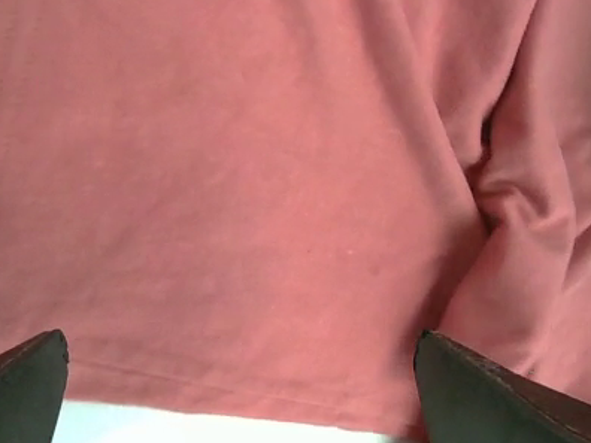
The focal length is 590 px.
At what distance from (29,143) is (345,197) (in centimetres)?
10.9

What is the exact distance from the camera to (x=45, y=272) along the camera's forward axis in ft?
0.557

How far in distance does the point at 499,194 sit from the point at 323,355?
9.7 centimetres

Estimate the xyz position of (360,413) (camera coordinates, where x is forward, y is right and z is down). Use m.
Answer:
(0.248, 0.028, 0.082)

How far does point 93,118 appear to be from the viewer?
16.9 cm

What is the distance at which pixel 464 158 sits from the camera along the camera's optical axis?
9.46 inches

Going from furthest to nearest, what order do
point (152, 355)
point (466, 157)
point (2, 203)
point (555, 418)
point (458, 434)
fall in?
point (466, 157) > point (152, 355) > point (2, 203) > point (458, 434) > point (555, 418)

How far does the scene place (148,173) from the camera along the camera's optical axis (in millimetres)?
180

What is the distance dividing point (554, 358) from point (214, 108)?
0.765ft

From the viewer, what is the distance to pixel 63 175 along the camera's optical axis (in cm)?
16.7

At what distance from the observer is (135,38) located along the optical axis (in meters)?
0.171

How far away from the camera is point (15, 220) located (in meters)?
0.163

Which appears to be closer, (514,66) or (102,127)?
(102,127)

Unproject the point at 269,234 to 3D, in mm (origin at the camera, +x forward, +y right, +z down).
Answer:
(205, -9, 5)

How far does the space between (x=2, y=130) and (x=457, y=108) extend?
16.0 cm

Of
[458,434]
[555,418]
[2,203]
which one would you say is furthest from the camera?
[2,203]

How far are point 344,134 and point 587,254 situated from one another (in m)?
0.163

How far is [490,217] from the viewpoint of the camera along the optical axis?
255 mm

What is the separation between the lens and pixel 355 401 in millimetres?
245

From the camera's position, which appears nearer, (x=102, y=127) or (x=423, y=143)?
(x=102, y=127)

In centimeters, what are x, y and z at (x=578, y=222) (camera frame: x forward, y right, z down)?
(27.8, 12.7, 0.1)

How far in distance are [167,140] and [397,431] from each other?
167 millimetres

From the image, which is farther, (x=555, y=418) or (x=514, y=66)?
(x=514, y=66)
